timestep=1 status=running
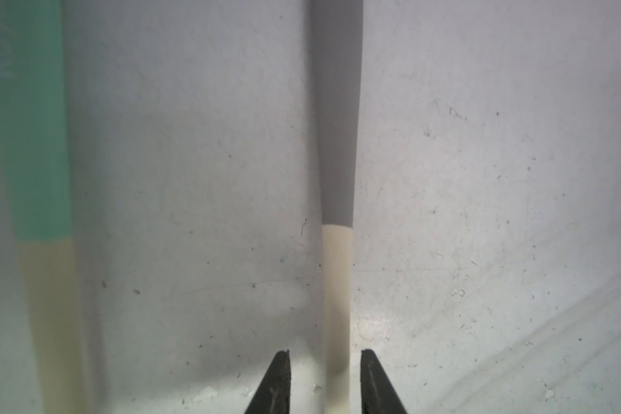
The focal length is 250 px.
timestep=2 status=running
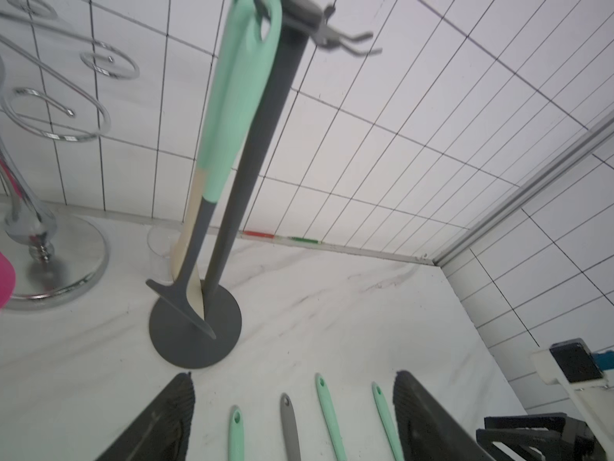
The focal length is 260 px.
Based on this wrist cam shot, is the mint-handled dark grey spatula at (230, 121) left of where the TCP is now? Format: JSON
{"result": true}
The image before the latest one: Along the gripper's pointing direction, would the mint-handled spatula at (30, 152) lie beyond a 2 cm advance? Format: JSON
{"result": false}
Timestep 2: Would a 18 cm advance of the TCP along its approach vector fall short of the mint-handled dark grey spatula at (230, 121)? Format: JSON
{"result": false}
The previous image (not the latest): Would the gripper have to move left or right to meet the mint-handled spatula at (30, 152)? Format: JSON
{"result": "left"}
